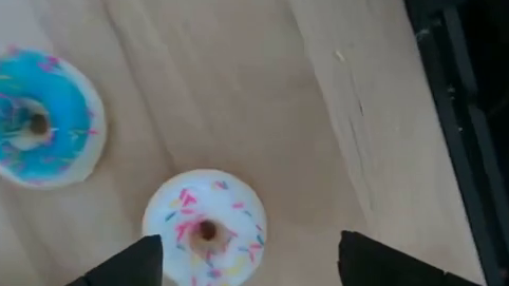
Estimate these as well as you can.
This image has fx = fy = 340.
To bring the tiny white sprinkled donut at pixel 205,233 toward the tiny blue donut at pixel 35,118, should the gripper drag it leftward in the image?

Yes

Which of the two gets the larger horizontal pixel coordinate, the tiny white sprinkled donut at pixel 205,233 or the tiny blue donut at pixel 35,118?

The tiny white sprinkled donut

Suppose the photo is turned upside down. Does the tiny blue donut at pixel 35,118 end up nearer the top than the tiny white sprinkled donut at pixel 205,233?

No

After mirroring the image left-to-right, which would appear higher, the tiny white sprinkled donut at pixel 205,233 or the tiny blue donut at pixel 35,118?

The tiny blue donut

